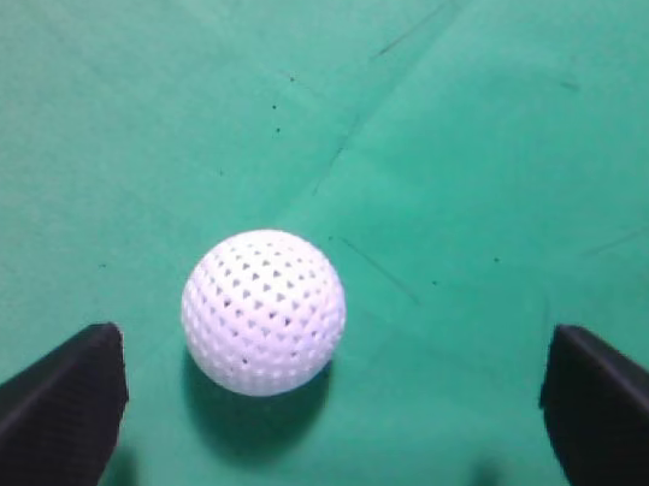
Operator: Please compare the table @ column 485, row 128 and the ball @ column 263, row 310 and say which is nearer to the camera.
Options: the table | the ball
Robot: the ball
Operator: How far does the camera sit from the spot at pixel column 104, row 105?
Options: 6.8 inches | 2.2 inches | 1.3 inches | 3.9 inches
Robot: 6.8 inches
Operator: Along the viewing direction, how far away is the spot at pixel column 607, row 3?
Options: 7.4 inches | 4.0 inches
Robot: 7.4 inches
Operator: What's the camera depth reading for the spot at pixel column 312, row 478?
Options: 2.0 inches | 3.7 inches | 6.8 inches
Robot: 6.8 inches
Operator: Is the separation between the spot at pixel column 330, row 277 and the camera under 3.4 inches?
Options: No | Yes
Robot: No
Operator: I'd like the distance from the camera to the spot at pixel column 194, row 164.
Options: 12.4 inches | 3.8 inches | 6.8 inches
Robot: 6.8 inches
